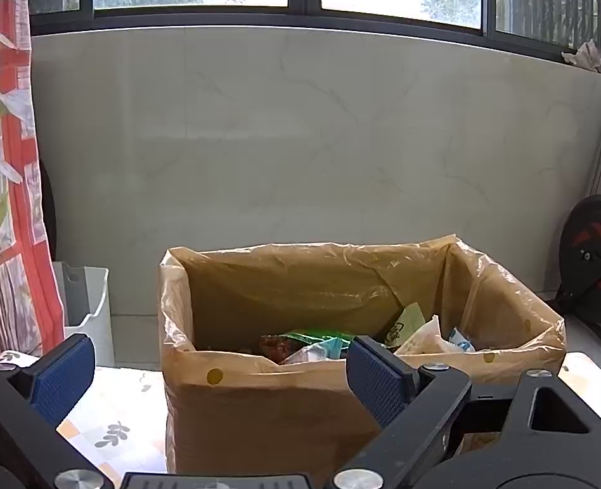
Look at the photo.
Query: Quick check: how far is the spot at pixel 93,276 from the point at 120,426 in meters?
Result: approx. 0.74 metres
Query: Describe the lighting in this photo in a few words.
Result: Daylight from the windows, slightly dim indoors
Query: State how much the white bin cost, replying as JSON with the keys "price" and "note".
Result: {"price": null, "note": "The price can't be told from the photo."}
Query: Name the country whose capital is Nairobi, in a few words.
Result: Kenya
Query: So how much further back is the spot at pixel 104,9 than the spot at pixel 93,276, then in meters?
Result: approx. 0.20 metres
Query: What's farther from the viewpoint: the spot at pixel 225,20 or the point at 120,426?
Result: the spot at pixel 225,20
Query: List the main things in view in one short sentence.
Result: A brown-lined box holding colourful wrappers, a patterned surface, a white bin, a red floral curtain, windows and dark gripper jaws are in view.
